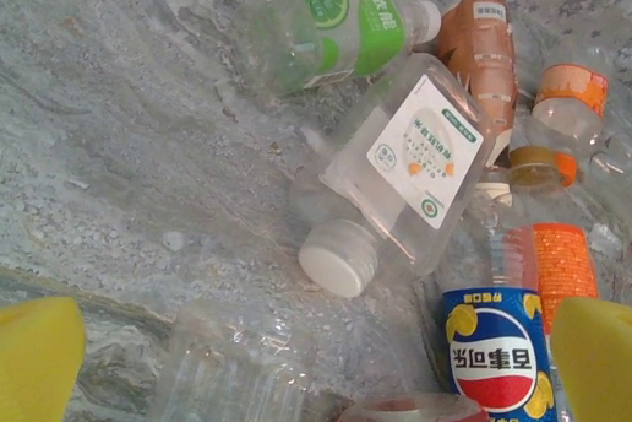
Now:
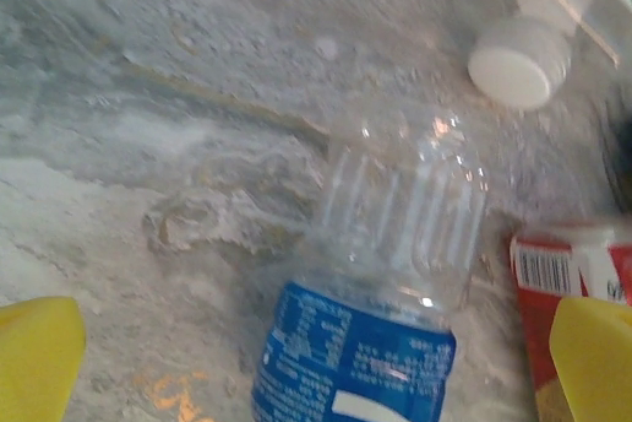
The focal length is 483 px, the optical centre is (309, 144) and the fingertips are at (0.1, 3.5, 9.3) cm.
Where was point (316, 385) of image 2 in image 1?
out of view
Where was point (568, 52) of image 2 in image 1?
[374, 252]
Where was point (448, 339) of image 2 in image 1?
out of view
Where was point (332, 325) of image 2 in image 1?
out of view
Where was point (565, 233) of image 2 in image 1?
[374, 416]
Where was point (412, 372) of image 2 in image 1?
out of view
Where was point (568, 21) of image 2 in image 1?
[373, 226]
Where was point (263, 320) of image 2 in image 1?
out of view
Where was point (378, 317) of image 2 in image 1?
out of view
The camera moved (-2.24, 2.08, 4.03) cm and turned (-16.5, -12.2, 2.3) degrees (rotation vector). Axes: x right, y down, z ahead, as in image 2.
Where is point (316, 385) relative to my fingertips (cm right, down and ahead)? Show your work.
Same point in image 1: out of view, so can't triangulate
Depth ≈ 14.2 cm
Right of the camera = (x - centre x) × depth / focal length = (316 - 309) × 14.2 / 483 = 0.2 cm
Down from the camera = (y - centre y) × depth / focal length = (385 - 144) × 14.2 / 483 = 7.1 cm
Offset = (right, down, depth) - fingertips = (0.2, 7.1, 14.2) - (0.1, 3.5, 9.3) = (0.1, 3.6, 4.9) cm
Would the fingertips close on that exact spot? no
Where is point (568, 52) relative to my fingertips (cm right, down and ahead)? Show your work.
Same point in image 1: (374, 252)
Lens distortion: small
Corrected for the turn = (374, 252) rotated by (16.5, 12.2, -2.3) degrees = (483, 108)
Disparity in x = 483 - 568 = -85 px
Pixels from centre = 483 - 309 = 174 px
Depth = (focal length × move right - pixels from centre × move ahead) / disparity = (483 × (-2.24) - 174 × 4.03) / (-85) = (-1081.92 - 701.22) / (-85) = -1783.14 / (-85) = 21.0 cm
Right of the camera ≈ 11.5 cm
Down from the camera ≈ -4.0 cm
Offset = (right, down, depth) - fingertips = (11.5, -4.0, 21.0) - (0.1, 3.5, 9.3) = (11.4, -7.5, 11.7) cm
Would the fingertips close on that exact spot? no
